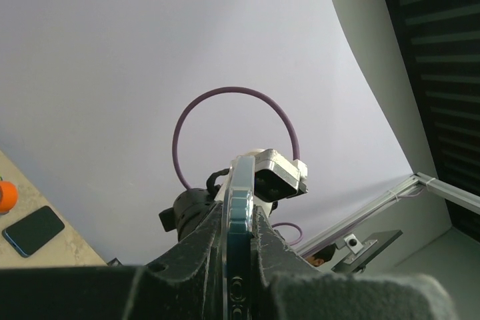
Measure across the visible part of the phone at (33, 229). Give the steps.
True span ≈ 6.8 cm
Opposite edges: (24, 218), (44, 243)
Span in pixels = √((44 − 24)² + (243 − 218)²) = 32 px
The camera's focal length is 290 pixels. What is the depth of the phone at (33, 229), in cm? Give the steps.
Depth = focal length × true span ÷ span in pixels = 290 × 6.8 ÷ 32 = 61.6 cm
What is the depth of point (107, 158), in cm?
73.0
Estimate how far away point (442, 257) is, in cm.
281.3
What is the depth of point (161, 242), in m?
0.823
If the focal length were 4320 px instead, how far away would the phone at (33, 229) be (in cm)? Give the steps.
Depth = focal length × true span ÷ span in pixels = 4320 × 6.8 ÷ 32 = 918.0 cm
